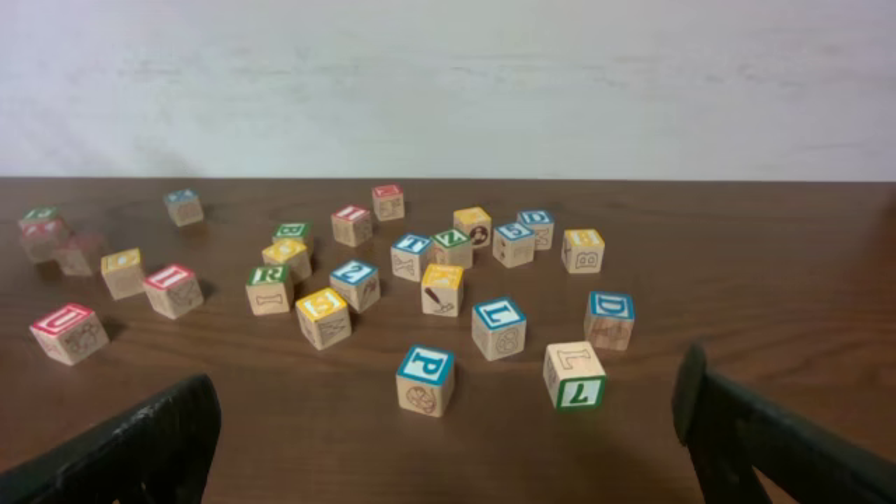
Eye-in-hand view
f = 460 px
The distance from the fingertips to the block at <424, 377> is 192 mm.
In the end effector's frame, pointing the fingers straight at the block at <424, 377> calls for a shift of 13 mm to the left and 117 mm down.
